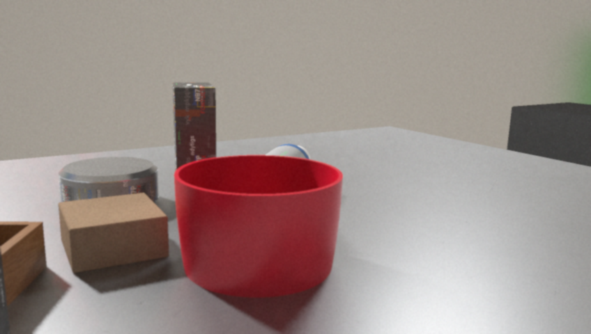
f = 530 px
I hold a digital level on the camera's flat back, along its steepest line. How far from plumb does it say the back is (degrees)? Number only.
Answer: 13
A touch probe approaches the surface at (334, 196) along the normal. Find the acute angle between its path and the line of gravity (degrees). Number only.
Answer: 89
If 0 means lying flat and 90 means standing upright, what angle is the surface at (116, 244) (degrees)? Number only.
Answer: 90
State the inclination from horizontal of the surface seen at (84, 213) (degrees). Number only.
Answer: 0
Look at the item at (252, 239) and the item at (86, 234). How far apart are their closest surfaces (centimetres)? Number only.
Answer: 1
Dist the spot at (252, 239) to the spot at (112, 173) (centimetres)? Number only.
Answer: 20
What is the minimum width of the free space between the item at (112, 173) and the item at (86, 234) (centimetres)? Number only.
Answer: 4
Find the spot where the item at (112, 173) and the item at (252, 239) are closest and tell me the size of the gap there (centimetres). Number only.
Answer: 10
